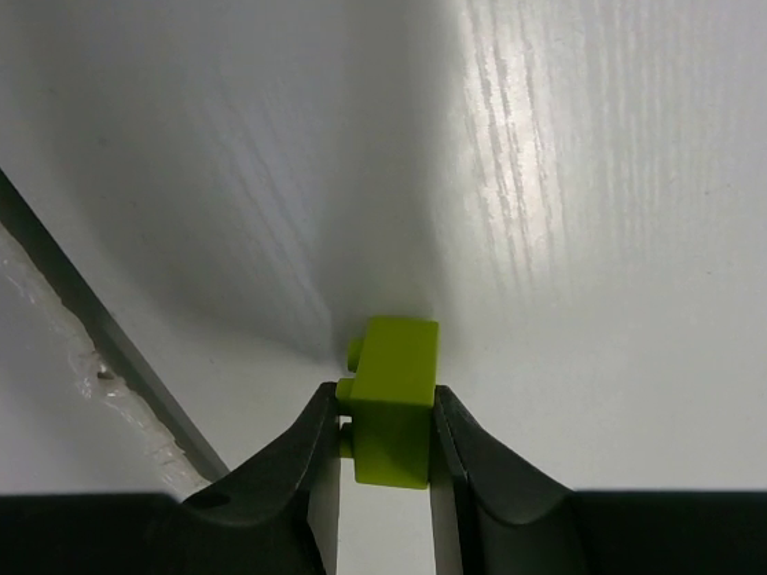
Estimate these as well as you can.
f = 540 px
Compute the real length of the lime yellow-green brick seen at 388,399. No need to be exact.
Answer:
Measured along its longest side, the lime yellow-green brick seen at 388,399 is about 4 cm.
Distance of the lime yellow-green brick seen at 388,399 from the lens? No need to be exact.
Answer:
The lime yellow-green brick seen at 388,399 is at a depth of 12 cm.
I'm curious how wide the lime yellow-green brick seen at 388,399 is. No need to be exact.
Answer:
From the image, the width of the lime yellow-green brick seen at 388,399 is estimated at 2 cm.
